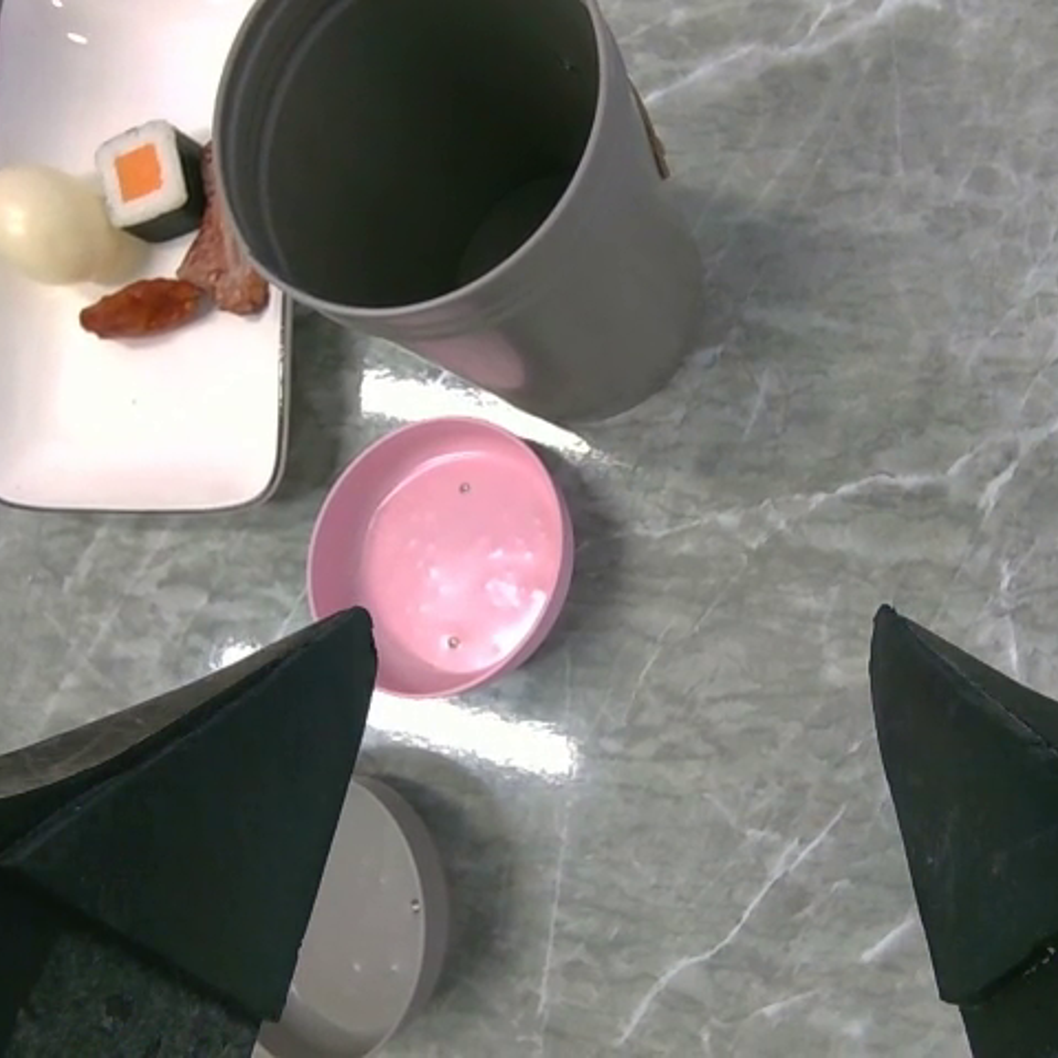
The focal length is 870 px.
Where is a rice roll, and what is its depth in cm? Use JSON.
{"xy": [153, 175], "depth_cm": 36.8}
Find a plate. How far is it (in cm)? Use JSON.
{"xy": [441, 534], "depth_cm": 36.0}
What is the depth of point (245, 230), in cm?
21.9
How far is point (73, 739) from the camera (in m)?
0.090
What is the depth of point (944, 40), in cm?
33.5
